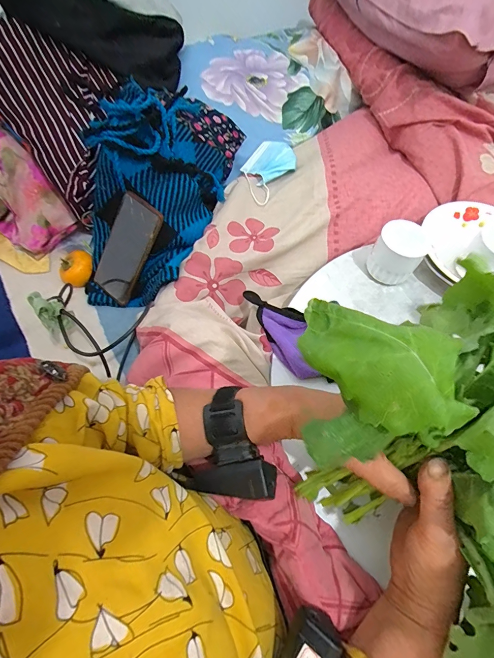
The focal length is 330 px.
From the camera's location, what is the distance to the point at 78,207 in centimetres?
51.9

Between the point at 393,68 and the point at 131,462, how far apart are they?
73.4 cm

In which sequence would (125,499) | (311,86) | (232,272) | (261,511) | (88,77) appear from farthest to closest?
(311,86) > (88,77) > (232,272) > (261,511) > (125,499)

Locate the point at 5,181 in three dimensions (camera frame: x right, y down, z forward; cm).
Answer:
(-39.0, -23.9, 53.7)

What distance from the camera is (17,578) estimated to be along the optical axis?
6.08 inches

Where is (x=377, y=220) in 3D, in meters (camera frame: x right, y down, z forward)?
(0.208, -0.173, 0.525)

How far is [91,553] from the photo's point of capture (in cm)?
18.8

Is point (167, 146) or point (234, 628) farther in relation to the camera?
point (167, 146)

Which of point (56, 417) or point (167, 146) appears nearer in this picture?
point (56, 417)

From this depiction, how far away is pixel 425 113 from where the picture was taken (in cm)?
55.2

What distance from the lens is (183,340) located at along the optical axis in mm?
392

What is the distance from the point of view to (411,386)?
0.18 metres

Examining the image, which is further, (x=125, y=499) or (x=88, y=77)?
(x=88, y=77)

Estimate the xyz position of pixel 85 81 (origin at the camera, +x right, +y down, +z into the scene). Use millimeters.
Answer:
(-249, -381, 511)

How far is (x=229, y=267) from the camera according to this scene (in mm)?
472

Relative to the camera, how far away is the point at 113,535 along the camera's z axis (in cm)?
20.2

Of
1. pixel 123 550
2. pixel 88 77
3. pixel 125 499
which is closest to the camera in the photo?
pixel 123 550

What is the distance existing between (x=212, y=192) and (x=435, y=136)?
369 mm

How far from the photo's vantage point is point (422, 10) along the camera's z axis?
0.49 metres

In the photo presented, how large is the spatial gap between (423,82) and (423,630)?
72.3cm

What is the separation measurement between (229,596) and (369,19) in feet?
2.76

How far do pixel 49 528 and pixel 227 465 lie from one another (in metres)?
0.14

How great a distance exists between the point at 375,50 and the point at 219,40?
0.31 meters
